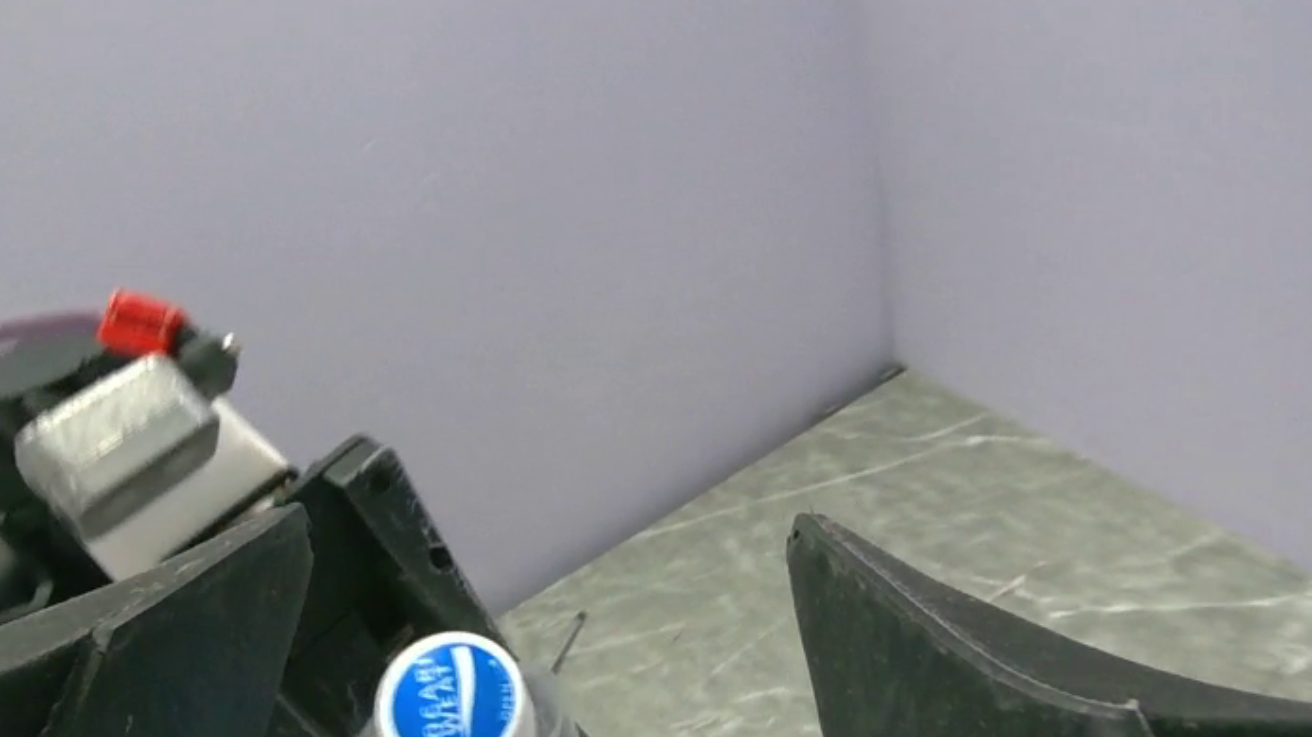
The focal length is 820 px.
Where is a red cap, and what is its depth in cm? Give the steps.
Pixel: (140, 324)
Edge pixels: (106, 313), (175, 340)
Span in pixels = √((175 − 106)² + (340 − 313)²) = 74 px
Physical span ≈ 2.1 cm
Depth = focal length × physical span ÷ span in pixels = 820 × 2.1 ÷ 74 = 23.3 cm
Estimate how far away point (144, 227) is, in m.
0.578
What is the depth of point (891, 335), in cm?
93.5
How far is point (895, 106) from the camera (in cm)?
76.8
